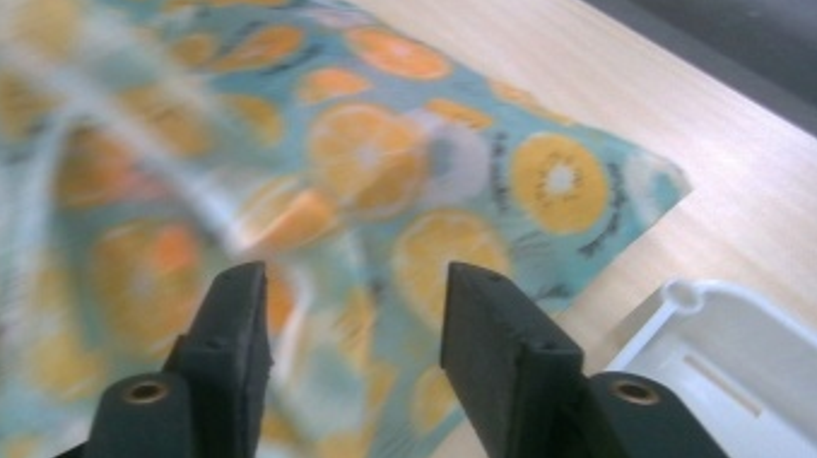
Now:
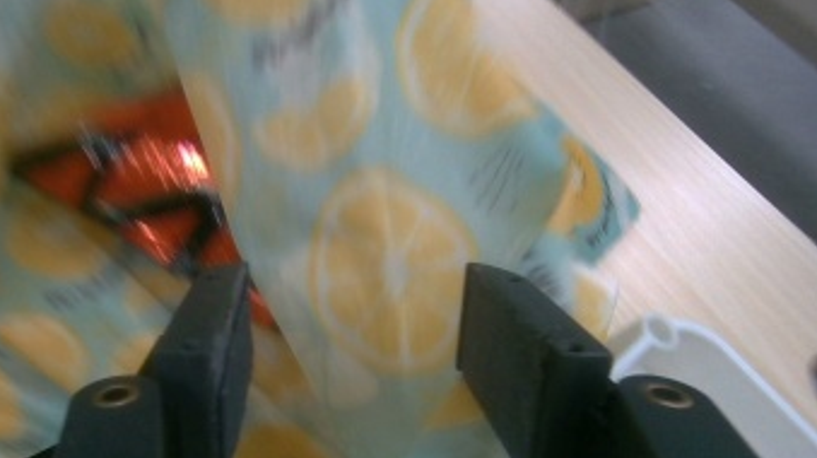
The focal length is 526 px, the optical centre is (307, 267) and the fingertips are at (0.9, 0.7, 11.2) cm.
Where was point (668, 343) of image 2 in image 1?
[693, 307]
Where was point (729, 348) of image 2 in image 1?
[765, 302]
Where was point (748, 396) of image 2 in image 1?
[796, 351]
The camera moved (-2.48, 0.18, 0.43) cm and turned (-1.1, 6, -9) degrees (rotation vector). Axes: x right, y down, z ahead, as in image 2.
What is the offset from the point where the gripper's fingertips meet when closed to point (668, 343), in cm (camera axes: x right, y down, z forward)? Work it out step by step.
Same point in image 1: (693, 307)
Lens distortion: small
With the camera's turn undone = (693, 307) rotated by (1.1, -6, 9) degrees = (604, 346)
Shift in x = 604 − 668 = -64 px
Pixels from centre = 604 − 307 = 297 px
Depth = (focal length × move right − pixels from centre × move ahead) ÷ shift = (526 × (-2.48) − 297 × 0.43) ÷ (-64) = (-1304.48 − 127.71) ÷ (-64) = -1432.19 ÷ (-64) = 22.4 cm
Right of the camera ≈ 15.6 cm
Down from the camera ≈ 3.3 cm
From the fingertips = (right, down, depth) − fingertips = (15.6, 3.3, 22.4) − (0.9, 0.7, 11.2) = (14.7, 2.6, 11.2) cm
Is that point where the fingertips would close? no
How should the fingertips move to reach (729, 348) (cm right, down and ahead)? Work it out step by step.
Same point in image 1: (765, 302)
Lens distortion: small
With the camera's turn undone = (765, 302) rotated by (1.1, -6, 9) degrees = (666, 351)
Shift in x = 666 − 729 = -63 px
Pixels from centre = 666 − 307 = 359 px
Depth = (focal length × move right − pixels from centre × move ahead) ÷ shift = (526 × (-2.48) − 359 × 0.43) ÷ (-63) = (-1304.48 − 154.37) ÷ (-63) = -1458.85 ÷ (-63) = 23.2 cm
Right of the camera ≈ 18.9 cm
Down from the camera ≈ 3.6 cm
From the fingertips = (right, down, depth) − fingertips = (18.9, 3.6, 23.2) − (0.9, 0.7, 11.2) = (18.0, 2.9, 12.0) cm
Is that point where the fingertips would close? no
